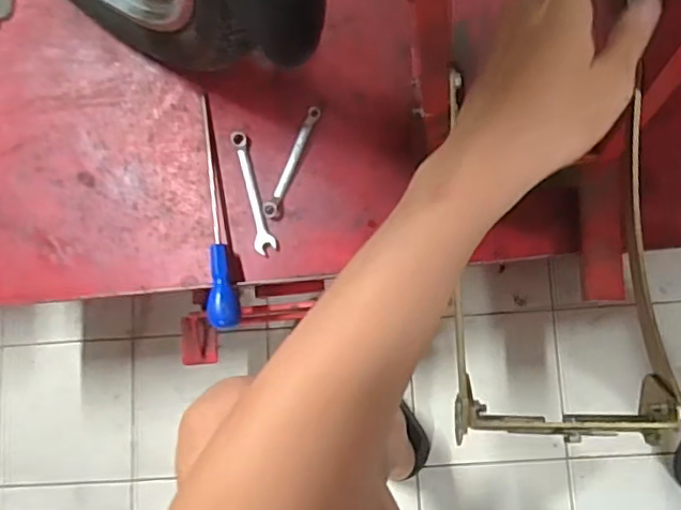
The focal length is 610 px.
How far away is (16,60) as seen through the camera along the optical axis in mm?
778

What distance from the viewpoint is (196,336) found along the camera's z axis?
75.8 centimetres

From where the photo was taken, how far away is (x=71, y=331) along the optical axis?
0.91 m

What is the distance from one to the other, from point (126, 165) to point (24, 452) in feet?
1.47

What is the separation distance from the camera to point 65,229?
0.74 m

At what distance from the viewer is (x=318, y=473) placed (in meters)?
0.25

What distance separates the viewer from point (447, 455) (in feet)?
2.62

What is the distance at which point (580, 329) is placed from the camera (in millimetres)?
801

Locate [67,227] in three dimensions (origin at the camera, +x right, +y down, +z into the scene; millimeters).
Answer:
(-314, -30, 740)

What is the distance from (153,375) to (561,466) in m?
0.58

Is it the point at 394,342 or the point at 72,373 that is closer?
the point at 394,342

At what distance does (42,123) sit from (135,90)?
113 mm

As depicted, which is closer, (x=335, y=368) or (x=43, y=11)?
(x=335, y=368)

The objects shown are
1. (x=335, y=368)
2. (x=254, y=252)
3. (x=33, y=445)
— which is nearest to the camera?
(x=335, y=368)

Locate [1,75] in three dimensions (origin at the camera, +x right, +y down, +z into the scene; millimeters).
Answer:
(-400, -211, 778)

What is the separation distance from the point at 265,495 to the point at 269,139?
0.53m

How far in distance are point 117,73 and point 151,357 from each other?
14.99 inches

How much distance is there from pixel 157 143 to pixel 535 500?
0.65 metres

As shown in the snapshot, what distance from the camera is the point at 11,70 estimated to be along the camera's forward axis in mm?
778

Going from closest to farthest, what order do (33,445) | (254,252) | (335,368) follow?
(335,368) → (254,252) → (33,445)

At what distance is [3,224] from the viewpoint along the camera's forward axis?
2.421 ft

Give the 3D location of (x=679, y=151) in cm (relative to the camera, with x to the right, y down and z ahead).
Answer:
(37.3, -11.4, 65.5)

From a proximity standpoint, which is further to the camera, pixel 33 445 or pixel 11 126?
pixel 33 445
